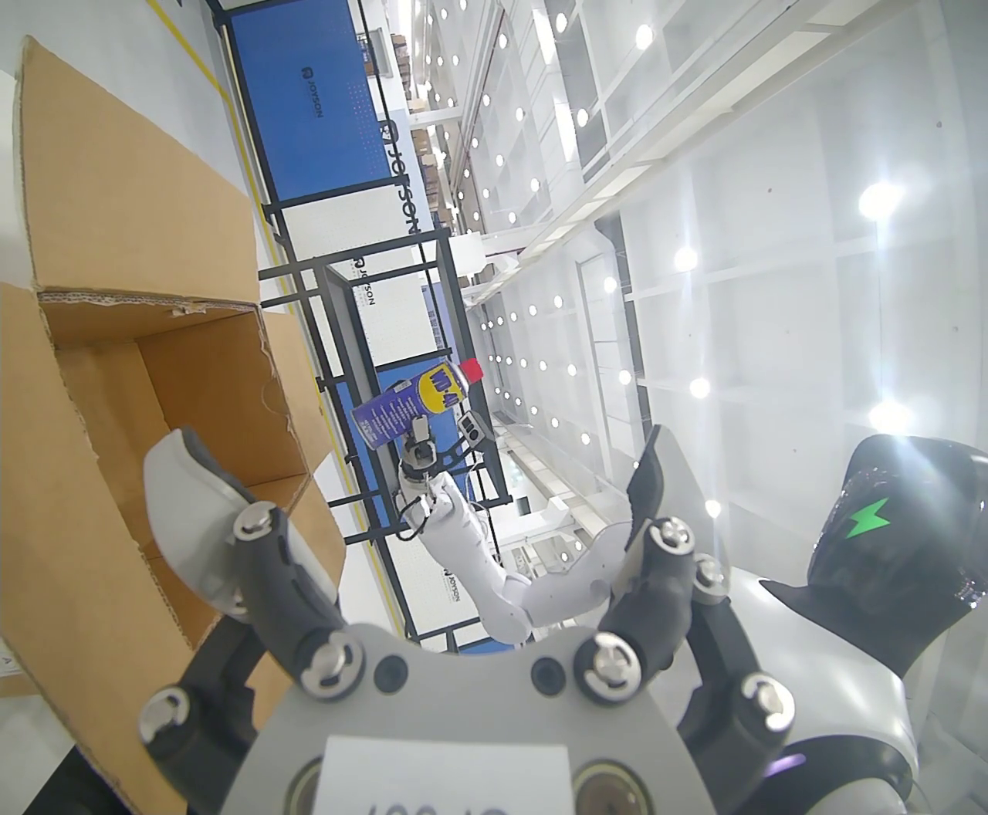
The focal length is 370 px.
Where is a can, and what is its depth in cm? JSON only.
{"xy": [437, 389], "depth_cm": 51.2}
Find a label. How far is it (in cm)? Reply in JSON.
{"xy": [365, 776], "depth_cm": 5.0}
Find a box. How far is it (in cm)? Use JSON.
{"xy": [121, 623], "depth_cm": 15.2}
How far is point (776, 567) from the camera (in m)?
4.106
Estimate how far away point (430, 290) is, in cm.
296.1
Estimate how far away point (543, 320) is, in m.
7.039
